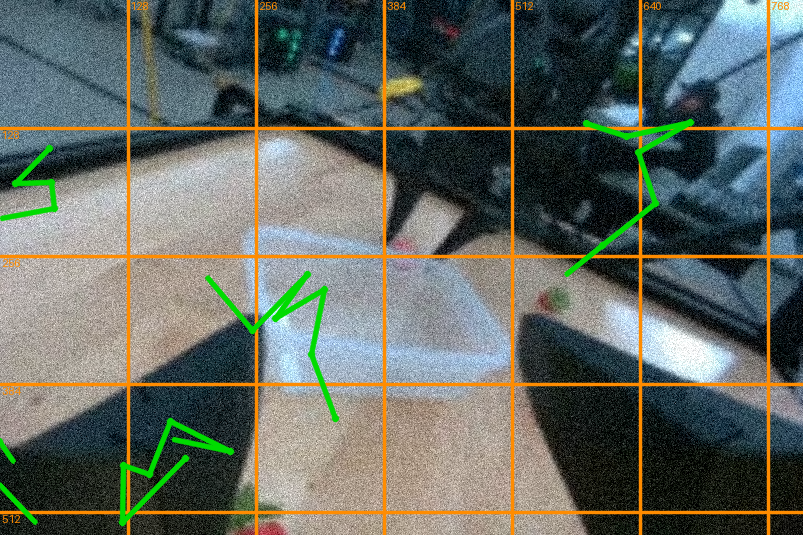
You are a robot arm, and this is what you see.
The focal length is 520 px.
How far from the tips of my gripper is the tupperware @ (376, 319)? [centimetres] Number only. 30.5
